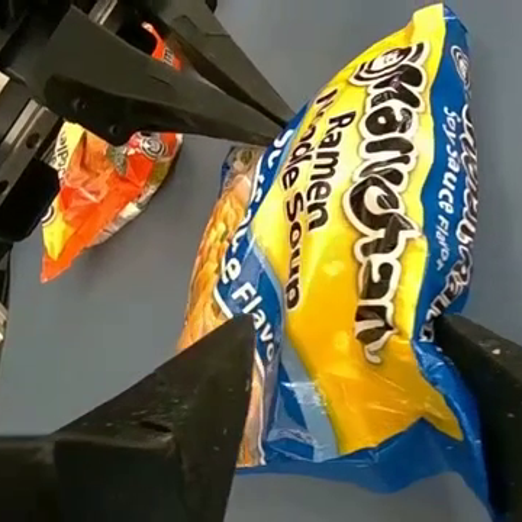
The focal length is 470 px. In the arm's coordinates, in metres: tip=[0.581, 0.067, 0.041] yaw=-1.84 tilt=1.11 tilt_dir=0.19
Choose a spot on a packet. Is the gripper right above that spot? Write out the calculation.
Packet: at (357, 248)
Spot straight below the gripper: (357, 337)
Offset right in the picture ≈ 0.011 m
Offset up in the picture ≈ 0.013 m
Picture right, in the arm's axes = (cos(yaw), sin(yaw)) = (cos(-1.84), sin(-1.84)) = (-0.266, -0.964)
Picture up, in the arm's axes = (-sin(yaw), cos(yaw)) = (0.964, -0.266)
Move = offset right × picture right + offset up × picture up = 0.011 × (-0.266, -0.964) + 0.013 × (0.964, -0.266) = (0.010, -0.014) m
New position = tip + move = (0.581, 0.067) + (0.010, -0.014) = (0.591, 0.053) m
Distance to move = √(0.010² + (-0.014)²) = 0.017 m
Lined up (within 0.02 m)? 0.017 < 0.02, so yes
